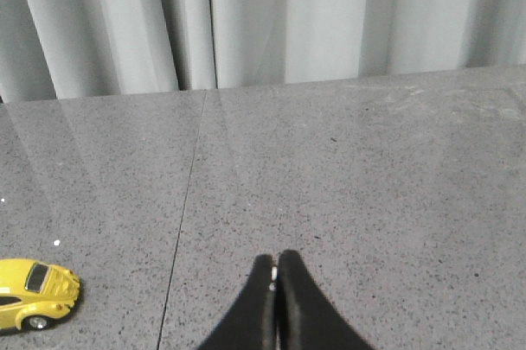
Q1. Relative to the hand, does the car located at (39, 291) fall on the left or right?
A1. left

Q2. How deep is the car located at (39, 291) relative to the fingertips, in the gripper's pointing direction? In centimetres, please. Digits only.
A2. 15.4

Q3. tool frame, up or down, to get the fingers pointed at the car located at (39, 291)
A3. down

